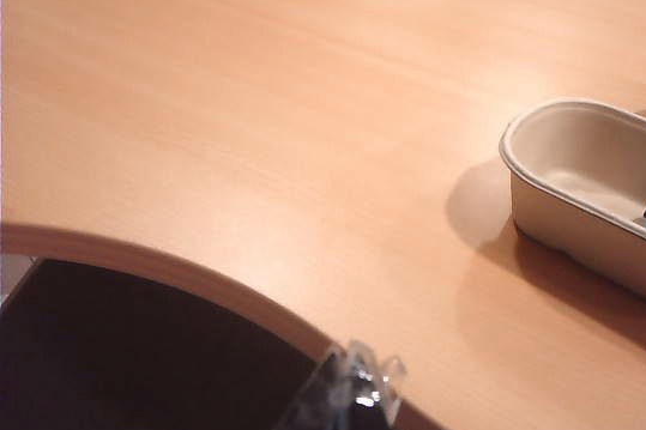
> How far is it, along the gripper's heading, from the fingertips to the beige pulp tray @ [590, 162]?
24.6 cm
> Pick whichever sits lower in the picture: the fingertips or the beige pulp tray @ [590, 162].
The fingertips
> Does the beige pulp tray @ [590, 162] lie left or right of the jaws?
Right
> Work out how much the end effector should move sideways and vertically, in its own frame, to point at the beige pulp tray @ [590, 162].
Right 13.5 cm / down 9.9 cm
